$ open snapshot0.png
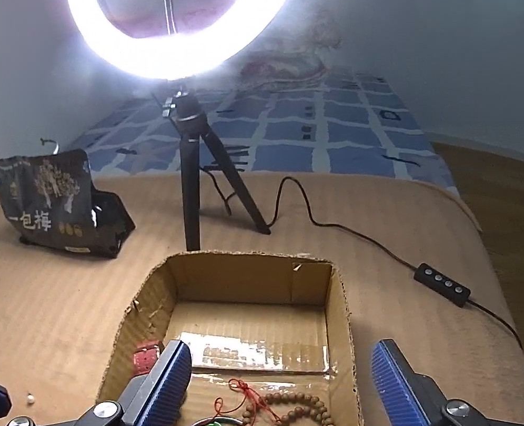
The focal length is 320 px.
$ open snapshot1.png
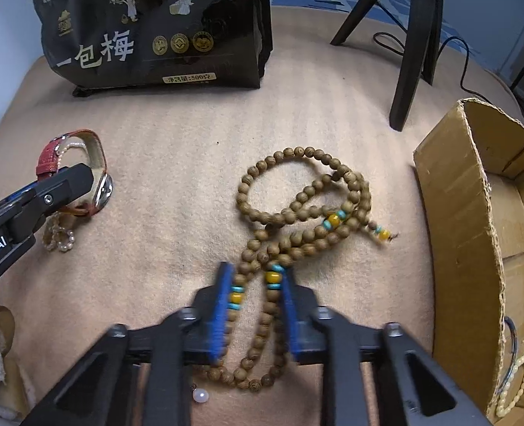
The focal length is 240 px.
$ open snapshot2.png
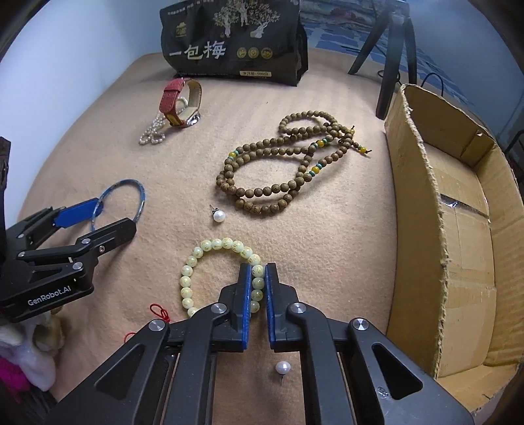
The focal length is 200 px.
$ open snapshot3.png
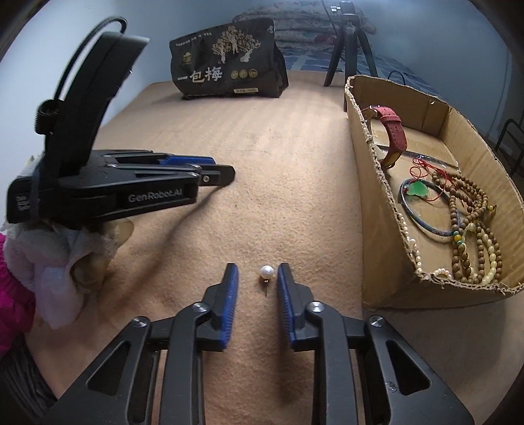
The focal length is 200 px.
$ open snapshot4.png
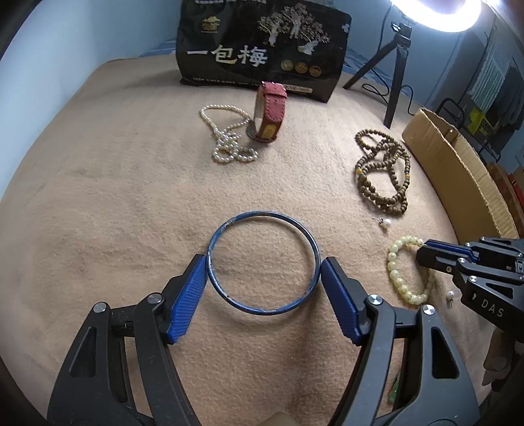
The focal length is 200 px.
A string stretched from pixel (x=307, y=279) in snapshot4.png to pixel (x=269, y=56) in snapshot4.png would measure 26.8 centimeters.
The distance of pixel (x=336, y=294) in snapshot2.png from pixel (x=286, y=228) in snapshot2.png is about 5.7 centimeters.
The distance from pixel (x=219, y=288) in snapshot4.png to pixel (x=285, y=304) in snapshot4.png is 4.0 centimeters.
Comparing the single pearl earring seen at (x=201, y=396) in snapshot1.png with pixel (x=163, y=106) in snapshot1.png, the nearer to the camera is the single pearl earring seen at (x=201, y=396) in snapshot1.png.
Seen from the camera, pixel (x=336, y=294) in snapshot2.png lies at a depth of 11.5 centimeters.
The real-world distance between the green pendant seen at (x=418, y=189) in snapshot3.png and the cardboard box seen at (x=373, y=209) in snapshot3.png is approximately 9.8 centimeters.
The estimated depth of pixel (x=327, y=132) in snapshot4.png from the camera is 21.6 centimeters.
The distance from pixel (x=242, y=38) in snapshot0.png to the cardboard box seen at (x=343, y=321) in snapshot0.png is 24.3 centimeters.
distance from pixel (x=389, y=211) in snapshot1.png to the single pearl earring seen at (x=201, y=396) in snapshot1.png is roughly 15.0 centimeters
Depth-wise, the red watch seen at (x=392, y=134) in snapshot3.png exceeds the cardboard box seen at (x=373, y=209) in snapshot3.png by 2.4 centimeters.
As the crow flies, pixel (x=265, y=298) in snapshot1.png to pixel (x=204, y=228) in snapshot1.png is 5.0 centimeters.
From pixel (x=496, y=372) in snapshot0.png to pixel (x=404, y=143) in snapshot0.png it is 57.1 centimeters.
